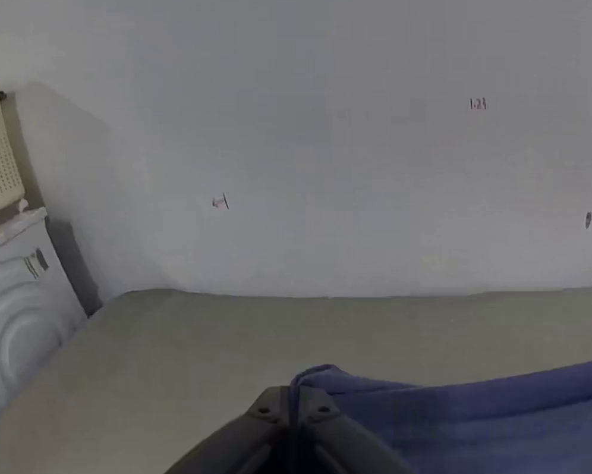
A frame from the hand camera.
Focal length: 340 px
Prompt: depth from camera for point [254, 370]
(Unit: inches) Answer in a sentence.
Response: I'd estimate 25.6 in.

Prompt: depth from camera for point [179, 336]
(Unit: inches) Answer in a sentence.
Response: I'd estimate 30.6 in.

Prompt: depth from camera for point [293, 301]
(Unit: inches) Answer in a sentence.
Response: I'd estimate 33.9 in.

